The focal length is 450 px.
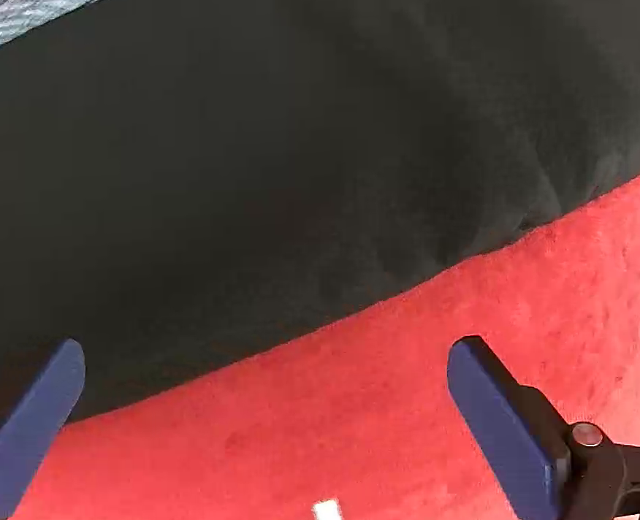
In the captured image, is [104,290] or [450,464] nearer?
[104,290]

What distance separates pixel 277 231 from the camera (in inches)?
6.00

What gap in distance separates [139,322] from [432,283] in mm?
111

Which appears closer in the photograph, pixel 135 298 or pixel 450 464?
pixel 135 298

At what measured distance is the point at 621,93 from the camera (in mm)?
167

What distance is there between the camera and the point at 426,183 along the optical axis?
15.8 centimetres

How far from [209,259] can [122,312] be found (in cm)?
3.6

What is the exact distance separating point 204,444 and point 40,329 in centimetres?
8.1

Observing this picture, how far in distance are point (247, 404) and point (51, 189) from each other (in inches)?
4.51

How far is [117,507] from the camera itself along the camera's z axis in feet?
0.57

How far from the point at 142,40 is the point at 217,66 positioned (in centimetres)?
3.5

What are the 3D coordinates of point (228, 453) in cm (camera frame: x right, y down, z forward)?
(-3.6, 8.2, 17.5)

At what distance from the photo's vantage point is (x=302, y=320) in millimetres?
150

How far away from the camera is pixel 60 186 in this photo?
0.492ft

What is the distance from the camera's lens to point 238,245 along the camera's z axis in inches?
5.91

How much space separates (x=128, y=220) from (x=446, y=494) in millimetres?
177

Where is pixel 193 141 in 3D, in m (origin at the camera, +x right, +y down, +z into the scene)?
(-0.045, -0.042, 0.154)

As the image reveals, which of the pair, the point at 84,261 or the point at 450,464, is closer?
the point at 84,261

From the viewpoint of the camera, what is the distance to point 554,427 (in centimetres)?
7.6

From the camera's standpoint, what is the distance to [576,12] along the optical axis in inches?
6.53

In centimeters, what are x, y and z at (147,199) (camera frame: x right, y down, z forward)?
(-6.1, -2.1, 15.1)
